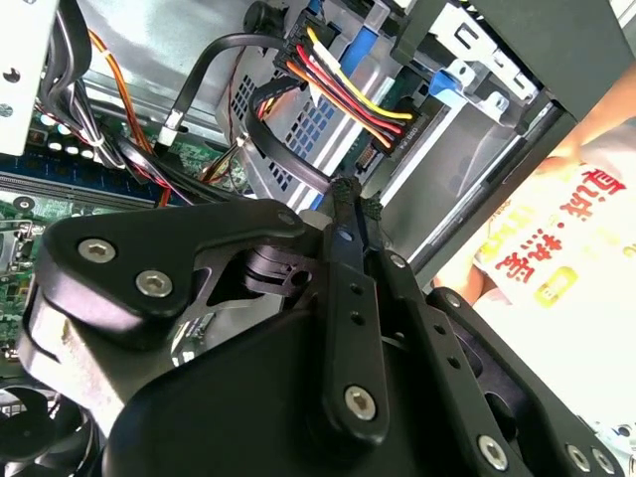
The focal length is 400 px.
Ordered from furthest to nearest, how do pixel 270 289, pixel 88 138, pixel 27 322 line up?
pixel 88 138, pixel 270 289, pixel 27 322

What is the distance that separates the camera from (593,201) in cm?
60.4

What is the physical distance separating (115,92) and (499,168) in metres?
0.240

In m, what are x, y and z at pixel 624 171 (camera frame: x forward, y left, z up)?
(0.592, -0.468, 0.099)

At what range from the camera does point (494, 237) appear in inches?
27.21

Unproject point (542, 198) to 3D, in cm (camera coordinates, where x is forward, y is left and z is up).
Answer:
(65.8, -38.0, 6.4)

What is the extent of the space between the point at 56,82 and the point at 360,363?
6.08 inches

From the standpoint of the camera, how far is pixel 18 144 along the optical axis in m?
0.108

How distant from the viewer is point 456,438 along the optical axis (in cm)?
6.4

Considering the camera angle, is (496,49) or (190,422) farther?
(496,49)

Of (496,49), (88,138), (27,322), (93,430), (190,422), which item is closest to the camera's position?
(190,422)

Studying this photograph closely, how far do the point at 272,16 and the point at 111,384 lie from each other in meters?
0.227

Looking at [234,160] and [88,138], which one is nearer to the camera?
[88,138]

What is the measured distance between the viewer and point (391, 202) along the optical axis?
0.926ft

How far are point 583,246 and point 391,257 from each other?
623 millimetres

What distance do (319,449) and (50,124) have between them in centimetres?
25.7

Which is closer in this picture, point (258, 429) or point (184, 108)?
point (258, 429)

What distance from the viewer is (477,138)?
235 millimetres

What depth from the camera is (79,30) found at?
0.127m

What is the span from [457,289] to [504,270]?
0.389 feet

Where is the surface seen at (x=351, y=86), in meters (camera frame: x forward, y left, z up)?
(0.157, -0.014, 0.059)

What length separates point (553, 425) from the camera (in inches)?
3.15

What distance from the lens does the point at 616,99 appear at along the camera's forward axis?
492 mm
